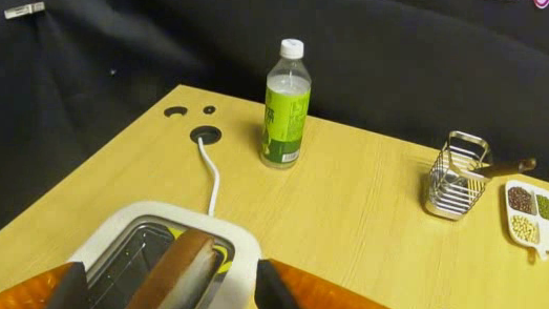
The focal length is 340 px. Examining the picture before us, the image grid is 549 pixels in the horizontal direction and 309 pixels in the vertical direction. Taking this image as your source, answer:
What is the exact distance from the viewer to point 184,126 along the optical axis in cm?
60.8

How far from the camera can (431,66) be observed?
22.68 inches

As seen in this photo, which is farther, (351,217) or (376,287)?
(351,217)

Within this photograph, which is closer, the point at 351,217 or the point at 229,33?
the point at 351,217

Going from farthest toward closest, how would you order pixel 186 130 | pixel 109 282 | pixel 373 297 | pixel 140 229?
pixel 186 130, pixel 373 297, pixel 140 229, pixel 109 282

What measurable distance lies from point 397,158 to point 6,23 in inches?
32.73

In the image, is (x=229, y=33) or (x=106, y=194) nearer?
(x=106, y=194)

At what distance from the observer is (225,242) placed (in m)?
0.218

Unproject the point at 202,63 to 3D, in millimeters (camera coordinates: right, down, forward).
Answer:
(-150, -226, 709)

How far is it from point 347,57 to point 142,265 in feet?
1.768

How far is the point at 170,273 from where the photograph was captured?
0.483ft

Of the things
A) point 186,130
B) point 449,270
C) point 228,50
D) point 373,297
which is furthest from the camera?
point 228,50

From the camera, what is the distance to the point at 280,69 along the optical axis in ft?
1.466

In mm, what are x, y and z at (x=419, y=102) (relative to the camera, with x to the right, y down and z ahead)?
(289, -107, 627)

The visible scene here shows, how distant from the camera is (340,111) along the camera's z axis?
68.9cm

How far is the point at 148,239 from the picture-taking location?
228mm

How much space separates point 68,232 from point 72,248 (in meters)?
0.032

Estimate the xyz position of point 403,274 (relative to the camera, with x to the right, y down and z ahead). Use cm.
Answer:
(17.6, 17.3, 39.9)

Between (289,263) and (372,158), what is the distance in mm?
276

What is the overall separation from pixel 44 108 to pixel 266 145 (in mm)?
549

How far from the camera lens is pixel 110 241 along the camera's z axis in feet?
0.658

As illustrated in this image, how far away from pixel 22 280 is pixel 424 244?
0.525 m

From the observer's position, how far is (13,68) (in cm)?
55.9
